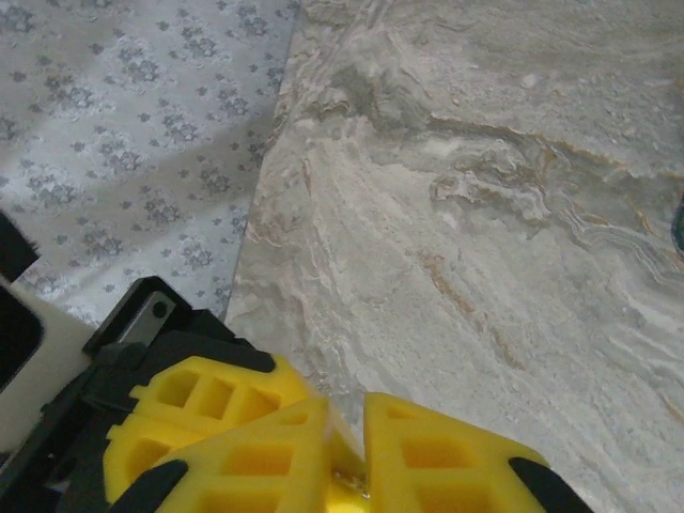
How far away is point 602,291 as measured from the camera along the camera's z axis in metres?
0.252

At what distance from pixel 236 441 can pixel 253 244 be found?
507 millimetres

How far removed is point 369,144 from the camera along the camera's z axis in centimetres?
41.9

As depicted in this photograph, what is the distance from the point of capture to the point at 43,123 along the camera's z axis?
0.465 m

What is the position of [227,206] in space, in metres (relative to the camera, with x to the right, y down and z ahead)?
(-0.176, -0.074, 0.627)

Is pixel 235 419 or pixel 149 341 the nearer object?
pixel 235 419

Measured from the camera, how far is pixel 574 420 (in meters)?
0.255

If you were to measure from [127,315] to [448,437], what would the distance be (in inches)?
4.53

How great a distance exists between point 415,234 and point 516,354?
129 mm

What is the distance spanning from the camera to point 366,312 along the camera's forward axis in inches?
15.63

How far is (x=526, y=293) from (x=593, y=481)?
11.7 cm

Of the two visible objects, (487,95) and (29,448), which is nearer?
(29,448)

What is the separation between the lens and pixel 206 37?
547 mm

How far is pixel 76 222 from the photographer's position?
51.1 centimetres

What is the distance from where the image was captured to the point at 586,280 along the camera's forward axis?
25.9cm

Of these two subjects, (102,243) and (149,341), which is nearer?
(149,341)

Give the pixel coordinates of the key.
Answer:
[363,486]

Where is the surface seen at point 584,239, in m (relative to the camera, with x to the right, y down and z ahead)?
(0.152, -0.010, 0.263)
